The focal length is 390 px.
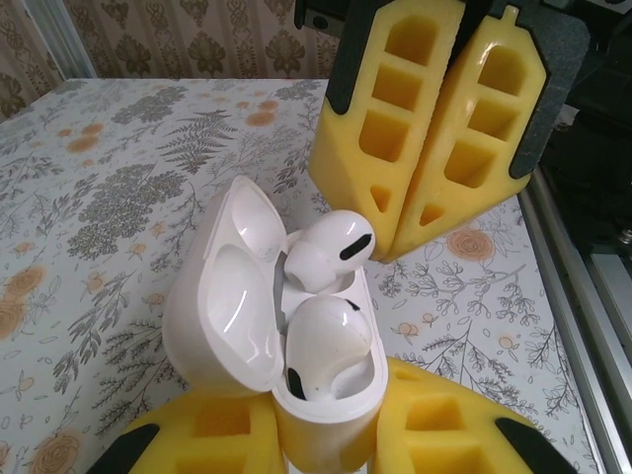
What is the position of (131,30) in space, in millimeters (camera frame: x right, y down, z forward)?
(-324, -359, 658)

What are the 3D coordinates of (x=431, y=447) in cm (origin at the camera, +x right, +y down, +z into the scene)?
(1.6, 3.1, 5.6)

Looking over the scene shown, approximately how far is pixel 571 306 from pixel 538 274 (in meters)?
0.03

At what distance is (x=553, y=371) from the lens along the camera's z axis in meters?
0.25

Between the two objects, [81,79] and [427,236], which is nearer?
[427,236]

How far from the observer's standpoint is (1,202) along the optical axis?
0.43m

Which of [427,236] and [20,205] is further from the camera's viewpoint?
[20,205]

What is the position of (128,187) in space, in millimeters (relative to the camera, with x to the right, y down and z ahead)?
(-215, -57, 433)

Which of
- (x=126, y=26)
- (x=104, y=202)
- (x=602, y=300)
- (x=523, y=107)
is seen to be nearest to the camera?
(x=523, y=107)

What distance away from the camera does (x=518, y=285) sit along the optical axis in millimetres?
301

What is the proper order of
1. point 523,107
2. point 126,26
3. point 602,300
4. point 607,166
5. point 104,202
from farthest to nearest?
1. point 126,26
2. point 104,202
3. point 607,166
4. point 602,300
5. point 523,107

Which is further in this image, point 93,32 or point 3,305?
point 93,32

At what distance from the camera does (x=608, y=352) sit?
0.858 ft

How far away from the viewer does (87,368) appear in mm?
273

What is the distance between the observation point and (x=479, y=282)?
306mm

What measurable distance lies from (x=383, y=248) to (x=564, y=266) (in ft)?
0.95

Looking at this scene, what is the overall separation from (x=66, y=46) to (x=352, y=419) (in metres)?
0.85

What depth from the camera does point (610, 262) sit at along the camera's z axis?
1.032 ft

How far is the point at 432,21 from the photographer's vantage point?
0.09 meters

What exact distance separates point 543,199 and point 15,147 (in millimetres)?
650

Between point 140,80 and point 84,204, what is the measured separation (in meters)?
0.34

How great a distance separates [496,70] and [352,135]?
0.04 meters

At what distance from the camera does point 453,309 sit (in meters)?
0.29
